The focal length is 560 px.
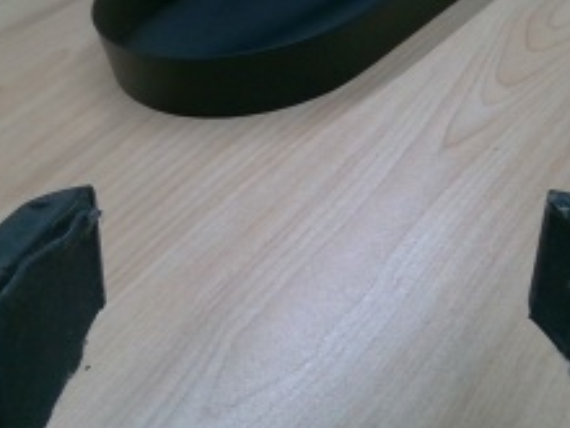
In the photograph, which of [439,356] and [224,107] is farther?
[224,107]

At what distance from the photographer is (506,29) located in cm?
26.1

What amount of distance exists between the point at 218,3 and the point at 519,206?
8.27 inches

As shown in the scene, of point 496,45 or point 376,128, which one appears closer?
point 376,128

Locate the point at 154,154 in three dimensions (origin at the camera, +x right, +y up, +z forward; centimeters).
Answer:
(-5.5, 2.5, 23.4)

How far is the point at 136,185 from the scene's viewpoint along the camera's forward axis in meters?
0.22

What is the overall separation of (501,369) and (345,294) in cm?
4.7

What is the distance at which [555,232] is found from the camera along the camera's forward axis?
0.293ft

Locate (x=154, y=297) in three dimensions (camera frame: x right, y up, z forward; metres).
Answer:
(-0.043, -0.027, 0.184)

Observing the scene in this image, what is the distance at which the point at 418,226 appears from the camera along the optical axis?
0.19 metres

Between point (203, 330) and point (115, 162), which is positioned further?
point (115, 162)

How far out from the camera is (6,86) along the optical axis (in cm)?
29.2

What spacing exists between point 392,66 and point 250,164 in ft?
0.28

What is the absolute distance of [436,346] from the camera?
0.16 metres

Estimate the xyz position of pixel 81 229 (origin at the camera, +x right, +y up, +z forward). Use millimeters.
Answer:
(-32, -2, 87)

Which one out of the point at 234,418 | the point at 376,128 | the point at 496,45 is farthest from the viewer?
the point at 496,45

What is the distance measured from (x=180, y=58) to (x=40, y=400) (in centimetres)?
17.6

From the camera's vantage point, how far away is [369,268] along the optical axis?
0.18 meters

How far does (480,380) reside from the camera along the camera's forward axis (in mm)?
151

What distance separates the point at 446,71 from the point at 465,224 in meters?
0.09

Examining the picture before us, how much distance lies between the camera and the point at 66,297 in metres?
0.08

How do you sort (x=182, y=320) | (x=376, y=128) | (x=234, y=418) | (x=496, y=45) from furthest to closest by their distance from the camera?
(x=496, y=45), (x=376, y=128), (x=182, y=320), (x=234, y=418)

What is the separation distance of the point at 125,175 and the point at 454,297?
0.445 ft
